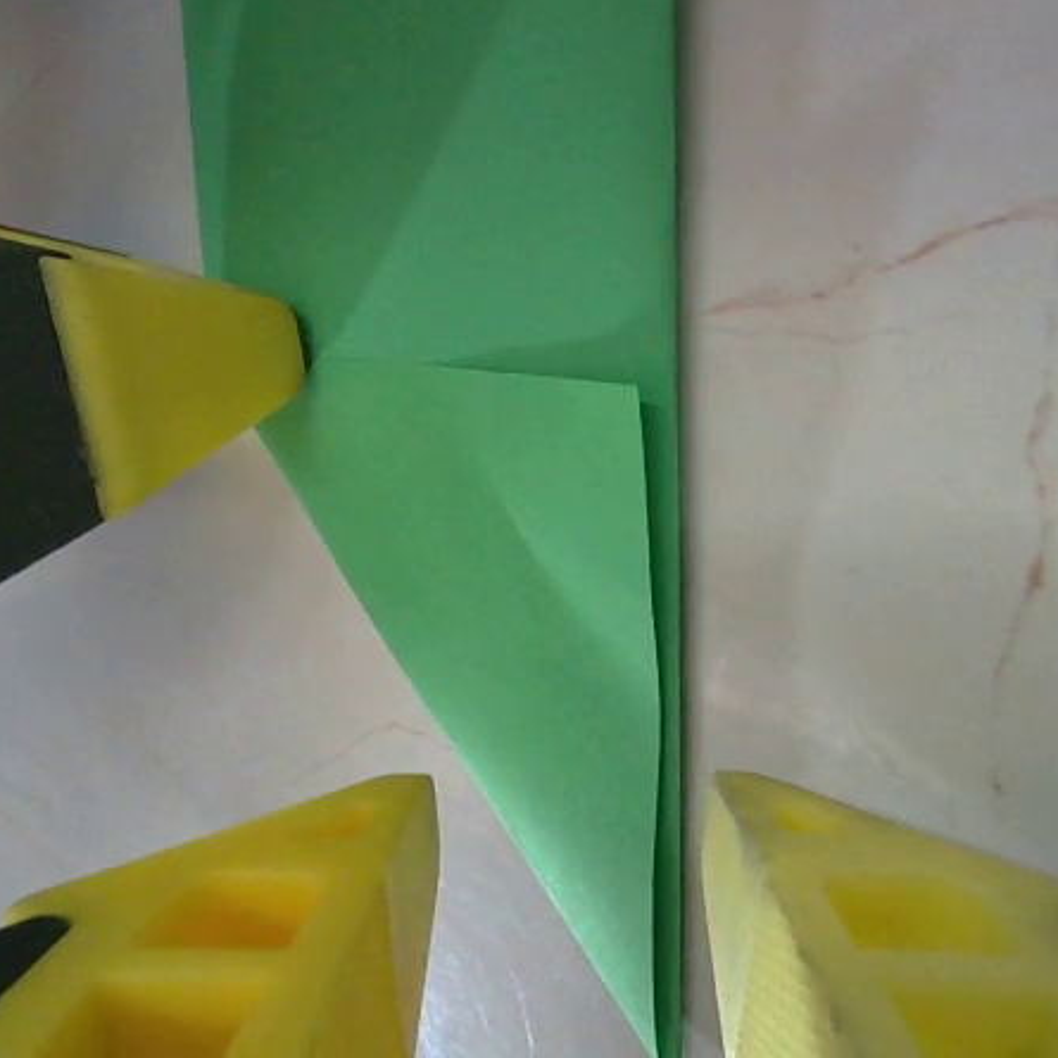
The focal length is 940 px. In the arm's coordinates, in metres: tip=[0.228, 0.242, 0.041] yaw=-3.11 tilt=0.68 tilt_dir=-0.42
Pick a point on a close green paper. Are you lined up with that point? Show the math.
Close green paper: at (433, 96)
Going straight down, the gripper lands at: (712, 719)
Gap right in the picture: about -0.045 m
Gap up in the picture: about 0.079 m
Picture right, in the arm's axes = (cos(yaw), sin(yaw)) = (cos(-3.11), sin(-3.11)) = (-1.000, -0.032)
Picture up, in the arm's axes = (-sin(yaw), cos(yaw)) = (0.032, -1.000)
Move = gap right * picture right + gap up * picture up = -0.045 * (-1.000, -0.032) + 0.079 * (0.032, -1.000) = (0.048, -0.078) m
New position = tip + move = (0.228, 0.242) + (0.048, -0.078) = (0.276, 0.164) m
Length of the move = sqrt(0.048^2 + (-0.078)^2) = 0.092 m
Lined up (within 0.02 m)? 0.092 >= 0.02, so no
